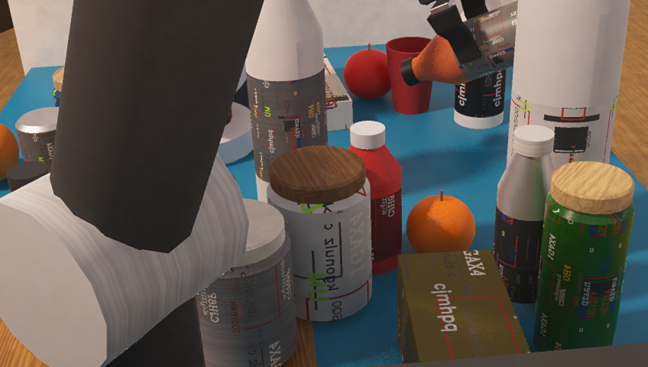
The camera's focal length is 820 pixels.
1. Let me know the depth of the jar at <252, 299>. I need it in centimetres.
58.8 centimeters
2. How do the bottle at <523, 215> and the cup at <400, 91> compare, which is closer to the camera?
The bottle
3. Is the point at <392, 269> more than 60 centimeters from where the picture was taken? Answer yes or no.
Yes
